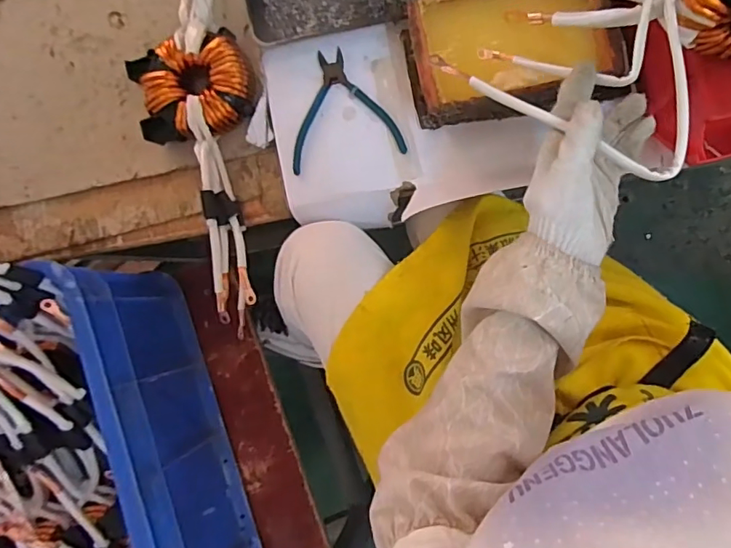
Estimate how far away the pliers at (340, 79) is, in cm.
59.1
